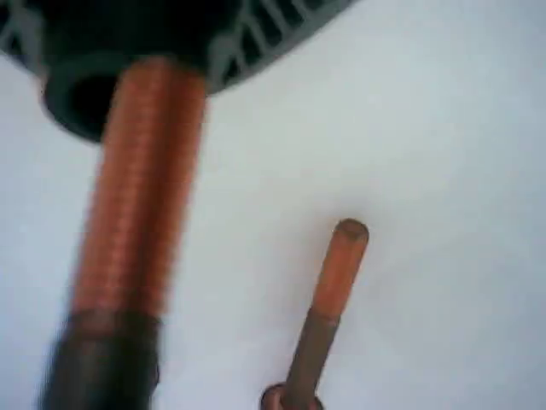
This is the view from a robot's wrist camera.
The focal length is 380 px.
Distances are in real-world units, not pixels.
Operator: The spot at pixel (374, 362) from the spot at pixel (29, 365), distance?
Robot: Around 16.3 centimetres.
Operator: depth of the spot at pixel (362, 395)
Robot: The spot at pixel (362, 395) sits about 18.0 centimetres away.
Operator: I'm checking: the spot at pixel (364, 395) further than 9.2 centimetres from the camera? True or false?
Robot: true
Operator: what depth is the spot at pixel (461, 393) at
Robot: 18.3 centimetres from the camera.
